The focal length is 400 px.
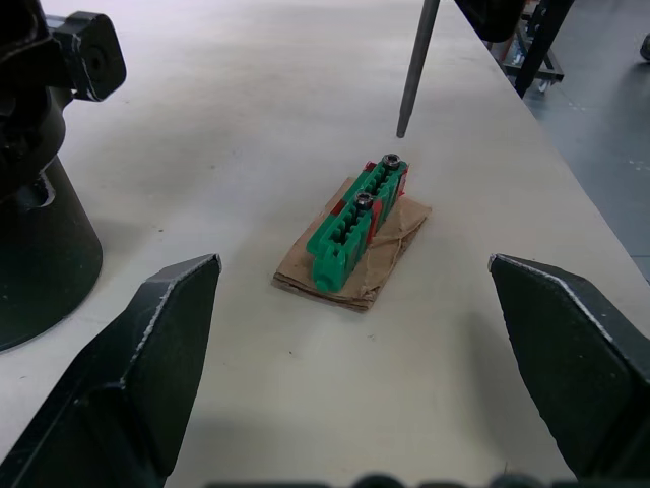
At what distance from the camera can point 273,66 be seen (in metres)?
0.202

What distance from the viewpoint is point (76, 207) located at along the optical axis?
98 mm

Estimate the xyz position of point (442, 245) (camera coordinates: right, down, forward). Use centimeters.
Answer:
(3.5, 0.1, 12.0)

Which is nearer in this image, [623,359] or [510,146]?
[623,359]

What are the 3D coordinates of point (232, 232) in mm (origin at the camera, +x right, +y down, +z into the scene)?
(-28, -3, 120)

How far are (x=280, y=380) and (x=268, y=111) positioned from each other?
0.120m

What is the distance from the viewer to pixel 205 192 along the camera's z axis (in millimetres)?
132

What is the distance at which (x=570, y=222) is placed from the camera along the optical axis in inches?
5.10

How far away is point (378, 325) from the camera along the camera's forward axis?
0.100 meters

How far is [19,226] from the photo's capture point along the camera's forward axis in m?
0.079

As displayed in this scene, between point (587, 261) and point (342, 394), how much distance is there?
86 millimetres

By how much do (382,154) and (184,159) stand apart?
0.241 feet

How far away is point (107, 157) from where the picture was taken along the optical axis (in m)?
0.143

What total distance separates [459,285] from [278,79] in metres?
0.136

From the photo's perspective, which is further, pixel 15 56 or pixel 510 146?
pixel 510 146

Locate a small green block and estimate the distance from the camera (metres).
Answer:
[355, 227], 0.103 metres

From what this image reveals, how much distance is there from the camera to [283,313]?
0.330 feet

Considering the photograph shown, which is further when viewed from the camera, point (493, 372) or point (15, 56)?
point (493, 372)
